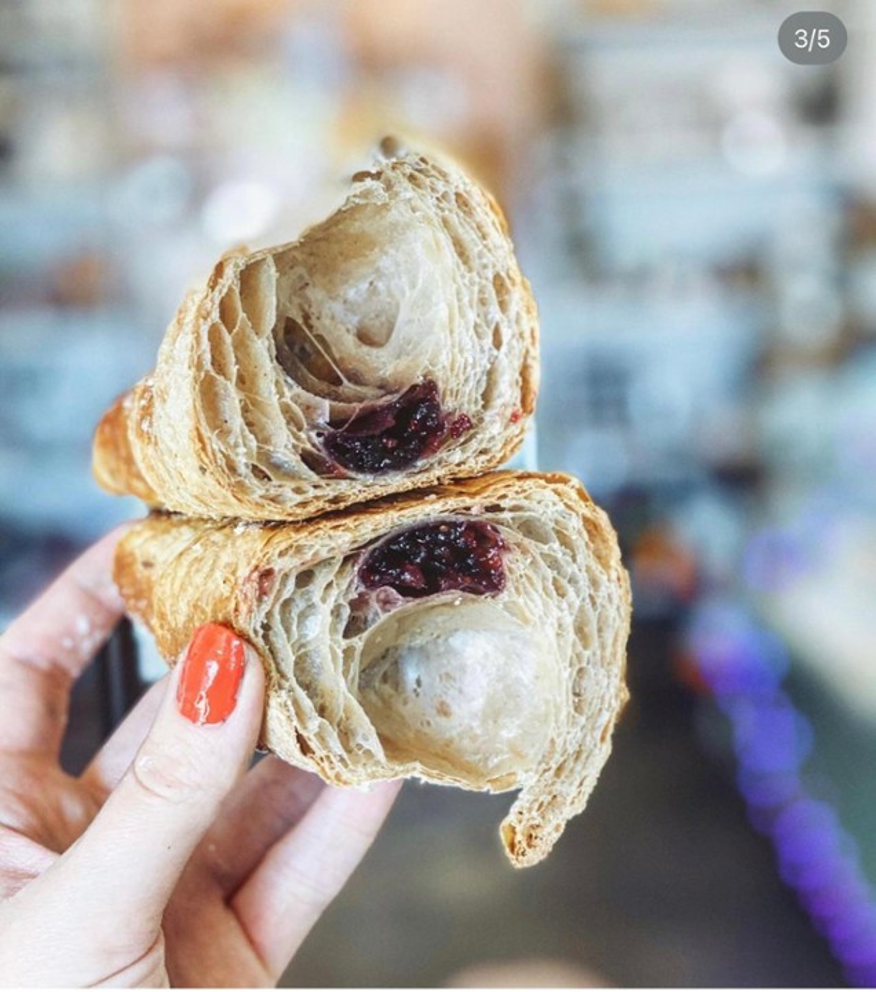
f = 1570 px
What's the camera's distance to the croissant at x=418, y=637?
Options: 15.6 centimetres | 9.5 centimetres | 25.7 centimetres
25.7 centimetres
